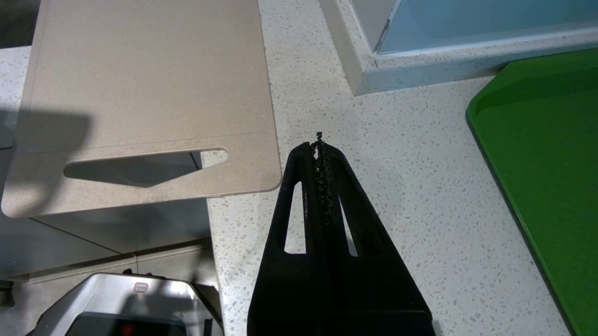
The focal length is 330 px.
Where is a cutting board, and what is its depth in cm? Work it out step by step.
Location: (146, 84)
Edges: (22, 99), (266, 73)
Span in the image = sqrt((266 - 22)^2 + (99 - 73)^2) = 245 px
True span: about 23.9 cm
Depth = focal length * true span / span in the image = 330 * 23.9 / 245 = 32.2 cm
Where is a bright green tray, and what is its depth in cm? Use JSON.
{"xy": [540, 112], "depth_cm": 35.3}
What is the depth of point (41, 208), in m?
0.275
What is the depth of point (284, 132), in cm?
32.8
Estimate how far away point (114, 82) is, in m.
0.332
